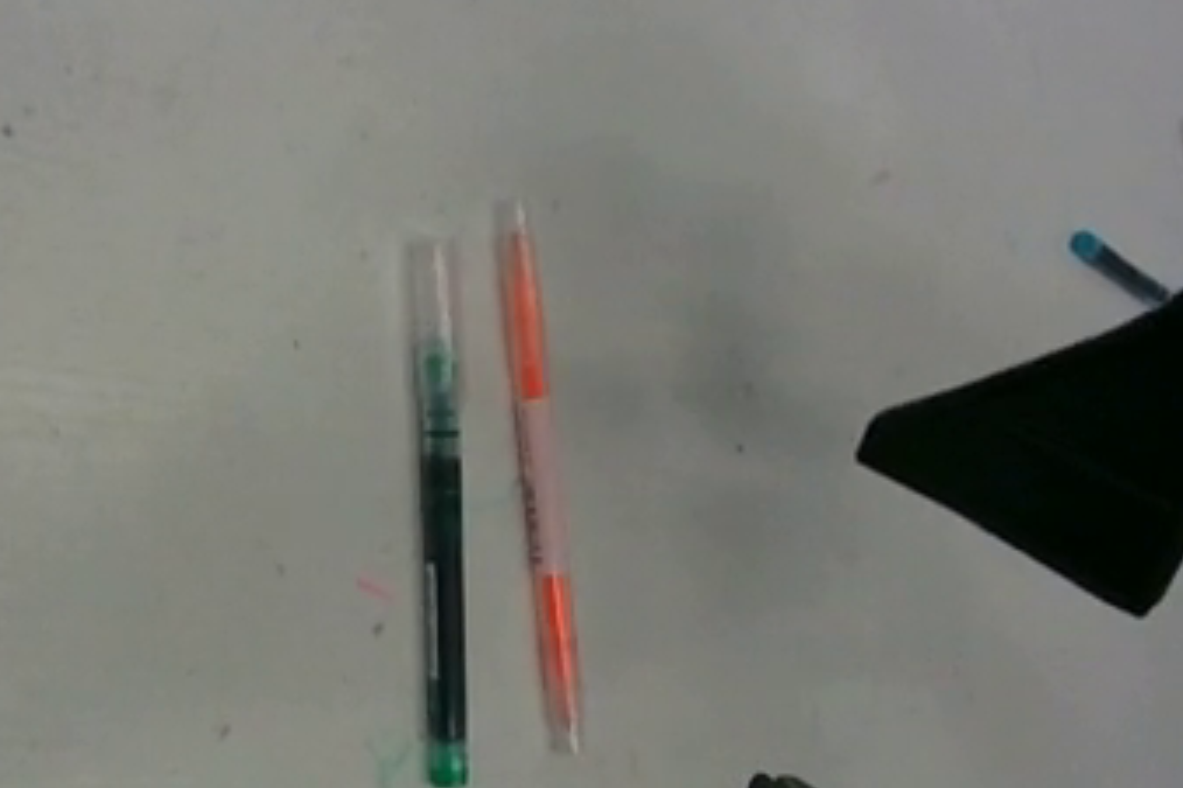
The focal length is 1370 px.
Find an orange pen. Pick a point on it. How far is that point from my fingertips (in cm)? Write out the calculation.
Where the fingertips would meet: at (376, 786), depth: about 14.8 cm
Orange pen: at (512, 236), depth: about 37.6 cm
Forward = object depth - fingertip depth = 37.6 - 14.8 = 22.8 cm
Right of the fingertips: about 2.5 cm
Down from the fingertips: about -11.4 cm
Total distance = sqrt(forward^2 + right^2 + down^2) = sqrt(22.8^2 + 2.5^2 + (-11.4)^2) = 25.6 cm
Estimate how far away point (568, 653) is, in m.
0.391
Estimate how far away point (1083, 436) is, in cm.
29.9
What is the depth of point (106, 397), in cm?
29.7
